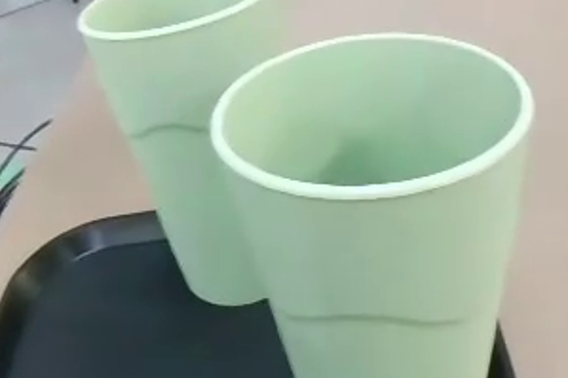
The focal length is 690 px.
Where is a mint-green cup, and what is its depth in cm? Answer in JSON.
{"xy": [371, 152], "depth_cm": 23.2}
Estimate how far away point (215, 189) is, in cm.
30.1
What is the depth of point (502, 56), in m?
0.53
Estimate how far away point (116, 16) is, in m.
0.29
